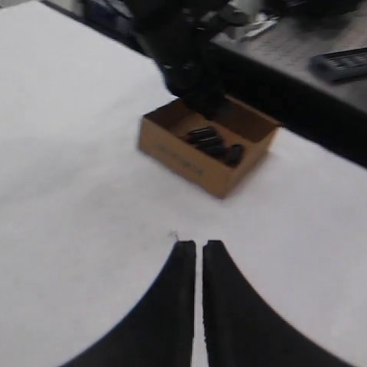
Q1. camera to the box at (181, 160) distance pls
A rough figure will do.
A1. 0.50 meters

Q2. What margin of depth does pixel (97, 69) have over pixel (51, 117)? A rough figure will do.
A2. 0.12 meters

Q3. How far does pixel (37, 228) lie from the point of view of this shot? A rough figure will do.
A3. 0.42 meters

